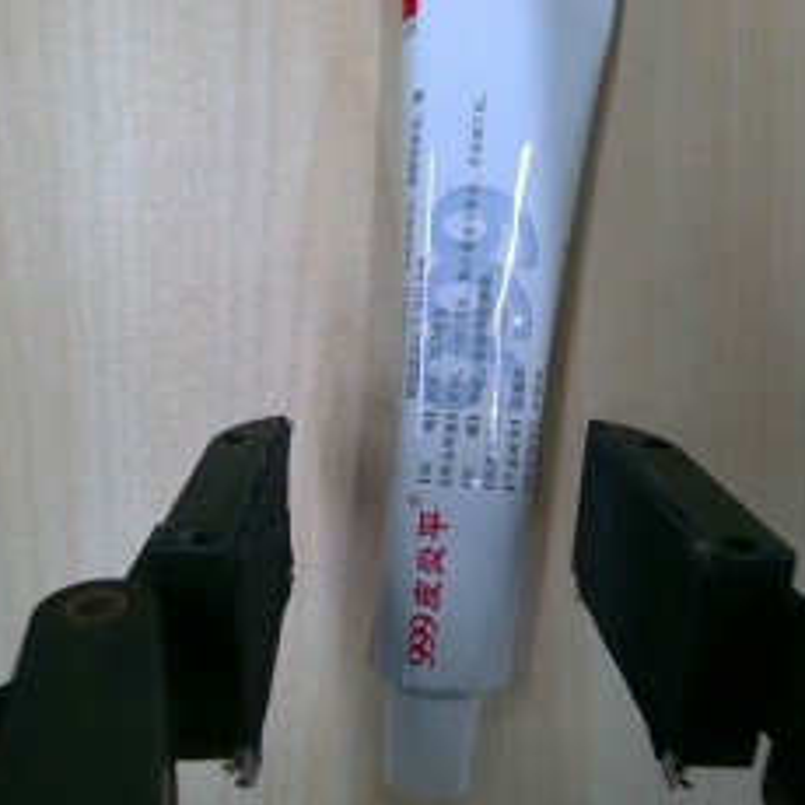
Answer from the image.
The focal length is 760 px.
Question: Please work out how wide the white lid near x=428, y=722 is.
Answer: 13 mm

